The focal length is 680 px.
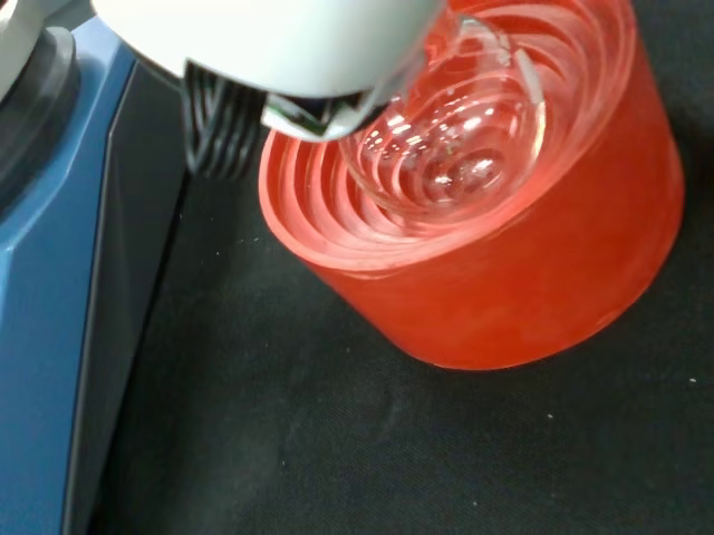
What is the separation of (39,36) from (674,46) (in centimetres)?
21.2

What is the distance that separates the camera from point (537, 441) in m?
0.151

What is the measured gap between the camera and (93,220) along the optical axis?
0.227 m

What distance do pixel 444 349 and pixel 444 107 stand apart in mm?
57

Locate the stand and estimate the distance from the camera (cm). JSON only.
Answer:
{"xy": [503, 289], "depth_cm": 14.0}

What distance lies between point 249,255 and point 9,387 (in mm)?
88

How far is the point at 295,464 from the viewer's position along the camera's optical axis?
0.601ft

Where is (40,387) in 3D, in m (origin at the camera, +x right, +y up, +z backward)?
(-0.089, -0.033, -0.192)

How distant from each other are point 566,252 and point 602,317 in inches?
1.02

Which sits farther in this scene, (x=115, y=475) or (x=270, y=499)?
(x=115, y=475)

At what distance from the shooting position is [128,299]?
24.0cm

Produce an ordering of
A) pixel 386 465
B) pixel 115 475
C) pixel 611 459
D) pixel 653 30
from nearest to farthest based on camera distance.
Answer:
pixel 611 459 → pixel 386 465 → pixel 653 30 → pixel 115 475

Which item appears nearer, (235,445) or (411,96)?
(411,96)

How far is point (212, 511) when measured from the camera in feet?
0.622

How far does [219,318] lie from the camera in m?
0.233

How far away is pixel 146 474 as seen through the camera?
211mm

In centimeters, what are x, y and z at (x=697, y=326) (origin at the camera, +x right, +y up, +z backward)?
(7.2, -1.2, -14.7)

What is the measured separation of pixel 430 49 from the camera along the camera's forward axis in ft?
0.481
